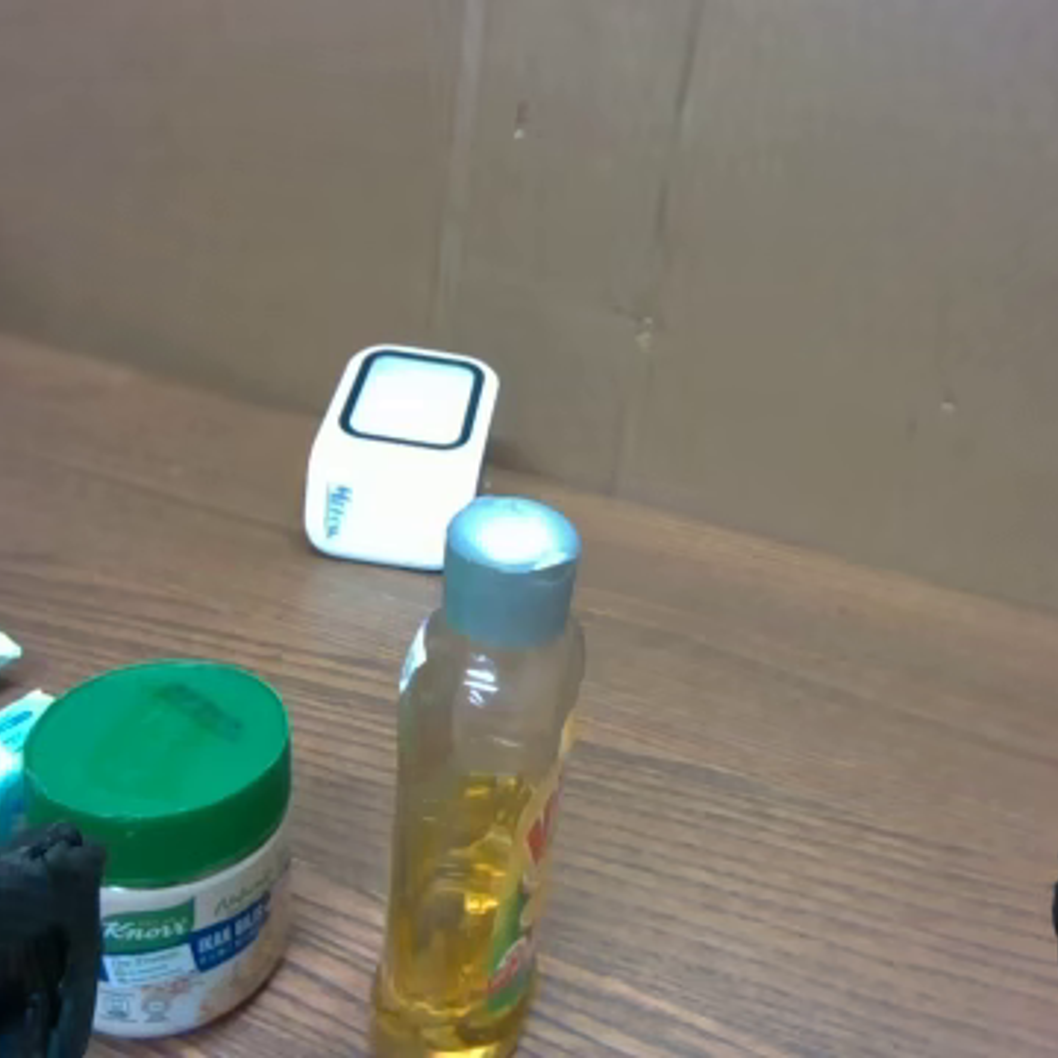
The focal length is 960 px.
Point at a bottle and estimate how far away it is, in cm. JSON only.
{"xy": [498, 650], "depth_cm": 21.7}
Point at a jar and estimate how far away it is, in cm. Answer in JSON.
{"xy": [157, 750], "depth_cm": 24.7}
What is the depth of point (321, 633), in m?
0.452
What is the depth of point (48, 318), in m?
0.770
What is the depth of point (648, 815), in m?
0.375
